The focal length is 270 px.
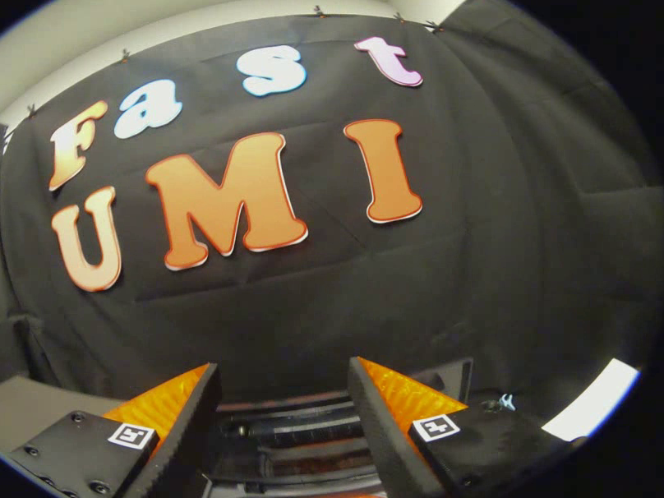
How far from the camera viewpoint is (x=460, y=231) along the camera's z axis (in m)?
0.725

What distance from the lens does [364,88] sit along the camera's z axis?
665mm

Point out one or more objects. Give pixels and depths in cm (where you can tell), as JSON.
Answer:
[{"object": "black cloth wall", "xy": [489, 265], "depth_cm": 75.3}, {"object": "horizontal bar", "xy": [291, 428]}, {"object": "bright white strip", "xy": [590, 409]}]

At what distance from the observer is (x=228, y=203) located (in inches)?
23.66

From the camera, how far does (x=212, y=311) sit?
0.608 m

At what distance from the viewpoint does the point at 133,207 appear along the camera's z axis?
0.553 metres

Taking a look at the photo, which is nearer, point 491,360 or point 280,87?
point 280,87

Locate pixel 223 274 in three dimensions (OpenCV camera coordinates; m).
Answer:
(-0.263, 0.074, 0.609)

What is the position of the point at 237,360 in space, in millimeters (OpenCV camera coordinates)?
(-245, 350, 625)

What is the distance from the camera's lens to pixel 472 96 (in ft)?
2.405

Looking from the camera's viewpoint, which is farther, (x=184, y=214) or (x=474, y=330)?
(x=474, y=330)

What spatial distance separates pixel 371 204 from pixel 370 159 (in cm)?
14.2

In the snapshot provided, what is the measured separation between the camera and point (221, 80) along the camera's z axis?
593 mm

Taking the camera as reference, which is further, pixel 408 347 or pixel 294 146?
pixel 408 347

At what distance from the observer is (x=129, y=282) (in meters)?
0.559

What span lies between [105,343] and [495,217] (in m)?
1.342

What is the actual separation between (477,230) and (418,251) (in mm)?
235

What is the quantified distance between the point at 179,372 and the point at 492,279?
1.035 metres
